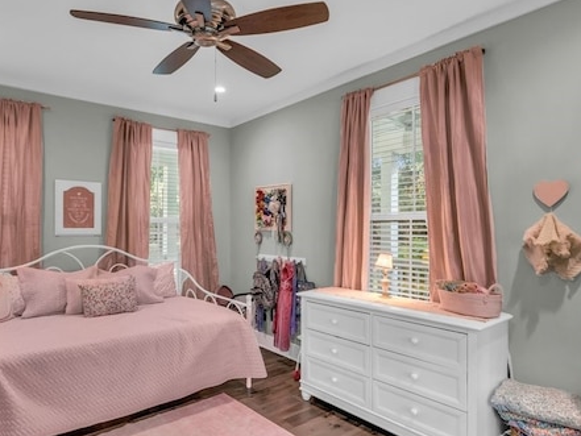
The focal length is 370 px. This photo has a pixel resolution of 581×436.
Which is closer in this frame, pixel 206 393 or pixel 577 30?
pixel 577 30

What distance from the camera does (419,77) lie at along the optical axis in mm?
2913

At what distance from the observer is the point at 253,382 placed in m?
3.39

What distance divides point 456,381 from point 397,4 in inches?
91.2

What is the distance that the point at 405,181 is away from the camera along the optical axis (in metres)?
3.12

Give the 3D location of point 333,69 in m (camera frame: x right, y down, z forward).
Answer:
(0.37, -1.32, 3.35)

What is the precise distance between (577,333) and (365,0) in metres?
2.30

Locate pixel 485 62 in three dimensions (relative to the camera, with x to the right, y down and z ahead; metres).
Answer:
(1.29, -1.04, 2.63)

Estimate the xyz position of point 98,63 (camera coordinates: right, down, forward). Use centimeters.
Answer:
(-164, -131, 302)

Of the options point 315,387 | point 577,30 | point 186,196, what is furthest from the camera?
point 186,196

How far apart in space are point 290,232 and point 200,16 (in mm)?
2538

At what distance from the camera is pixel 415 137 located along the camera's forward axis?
3.05m

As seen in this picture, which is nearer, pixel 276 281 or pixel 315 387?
pixel 315 387

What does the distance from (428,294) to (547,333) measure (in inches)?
29.4

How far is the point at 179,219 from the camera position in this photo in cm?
431

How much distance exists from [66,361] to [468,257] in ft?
8.84

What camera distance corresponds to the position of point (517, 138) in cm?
250

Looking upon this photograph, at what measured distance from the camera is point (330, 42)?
2.86 meters

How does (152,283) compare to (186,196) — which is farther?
(186,196)

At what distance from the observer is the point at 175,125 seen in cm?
437

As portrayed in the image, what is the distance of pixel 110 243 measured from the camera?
372 cm

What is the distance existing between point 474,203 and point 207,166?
3036mm

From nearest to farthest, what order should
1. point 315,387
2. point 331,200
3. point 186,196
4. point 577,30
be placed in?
point 577,30 < point 315,387 < point 331,200 < point 186,196
